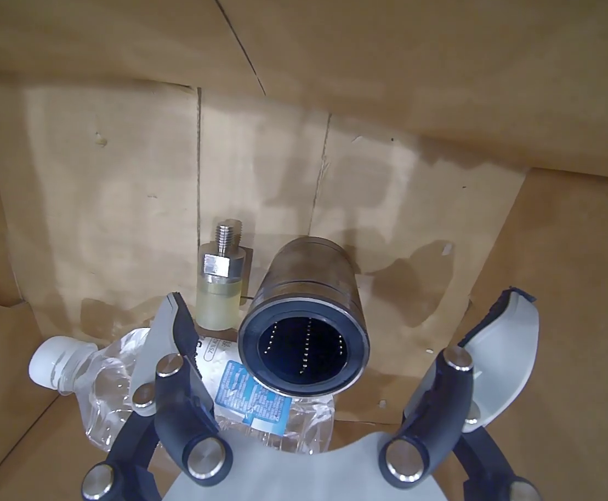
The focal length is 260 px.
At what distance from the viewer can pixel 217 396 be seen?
5.79 inches

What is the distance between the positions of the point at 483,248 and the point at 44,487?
0.991ft

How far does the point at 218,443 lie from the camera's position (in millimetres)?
56

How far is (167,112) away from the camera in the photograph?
0.430ft

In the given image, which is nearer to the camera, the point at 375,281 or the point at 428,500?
the point at 428,500

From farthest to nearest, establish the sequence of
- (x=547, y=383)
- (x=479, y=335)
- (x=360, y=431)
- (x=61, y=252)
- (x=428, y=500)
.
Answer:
(x=360, y=431) > (x=61, y=252) > (x=547, y=383) > (x=479, y=335) > (x=428, y=500)

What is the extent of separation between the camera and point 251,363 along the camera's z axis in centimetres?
10.8

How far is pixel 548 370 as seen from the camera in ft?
0.366

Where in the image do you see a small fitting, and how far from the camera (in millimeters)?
(220,284), 144 millimeters

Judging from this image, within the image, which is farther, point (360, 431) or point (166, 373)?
point (360, 431)

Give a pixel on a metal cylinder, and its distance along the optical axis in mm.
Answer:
(306, 312), 99 mm

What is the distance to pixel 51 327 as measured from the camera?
0.178 m

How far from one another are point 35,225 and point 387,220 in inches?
8.09

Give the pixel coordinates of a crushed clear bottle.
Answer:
(102, 390)

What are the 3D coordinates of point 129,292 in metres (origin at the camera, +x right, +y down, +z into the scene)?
(-0.114, 0.029, 0.170)

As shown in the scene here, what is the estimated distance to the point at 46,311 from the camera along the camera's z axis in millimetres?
173

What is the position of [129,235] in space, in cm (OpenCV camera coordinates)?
(-10.3, -0.7, 15.5)

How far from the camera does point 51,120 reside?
13.0cm

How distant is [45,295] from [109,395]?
0.085 metres

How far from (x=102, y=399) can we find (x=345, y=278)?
0.150 metres
